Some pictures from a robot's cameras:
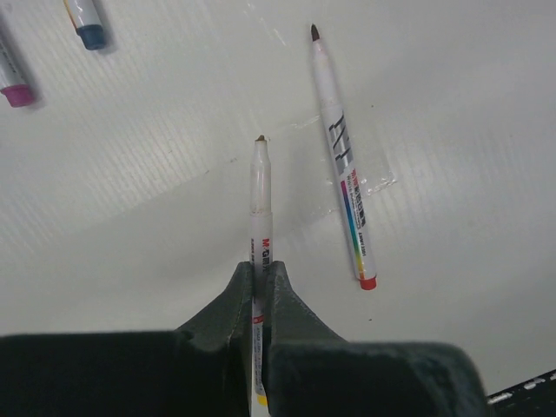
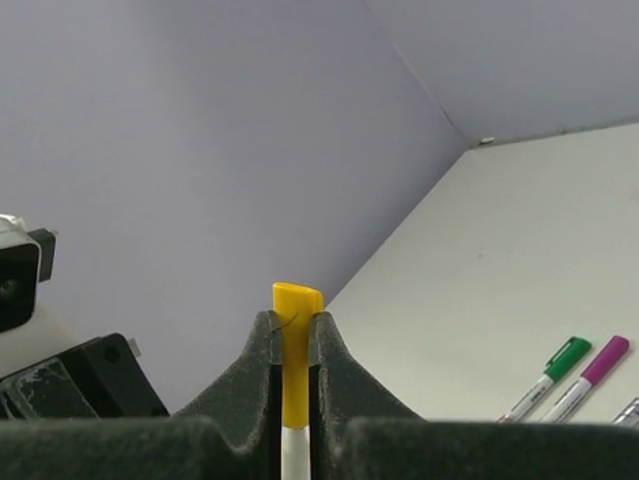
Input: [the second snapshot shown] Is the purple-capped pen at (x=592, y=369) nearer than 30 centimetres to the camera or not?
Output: no
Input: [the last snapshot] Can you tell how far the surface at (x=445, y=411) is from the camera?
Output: Measured from the camera, the surface at (x=445, y=411) is 46.9 centimetres away.
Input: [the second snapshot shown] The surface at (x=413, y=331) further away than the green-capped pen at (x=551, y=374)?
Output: yes
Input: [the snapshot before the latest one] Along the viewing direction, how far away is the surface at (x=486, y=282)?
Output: The picture puts the surface at (x=486, y=282) at a depth of 19.6 centimetres.
